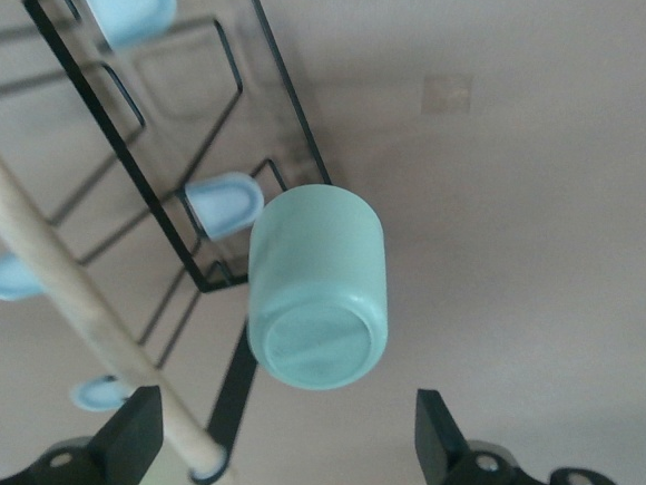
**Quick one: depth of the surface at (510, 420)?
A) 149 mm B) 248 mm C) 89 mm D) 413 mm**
D) 413 mm

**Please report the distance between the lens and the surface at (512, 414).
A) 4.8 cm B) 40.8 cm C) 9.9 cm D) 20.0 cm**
B) 40.8 cm

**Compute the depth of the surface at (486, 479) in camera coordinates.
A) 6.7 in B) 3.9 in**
B) 3.9 in

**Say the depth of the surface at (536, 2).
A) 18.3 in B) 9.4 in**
B) 9.4 in

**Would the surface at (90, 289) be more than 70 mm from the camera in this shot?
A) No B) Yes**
B) Yes

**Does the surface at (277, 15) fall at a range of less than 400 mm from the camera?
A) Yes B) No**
A) Yes

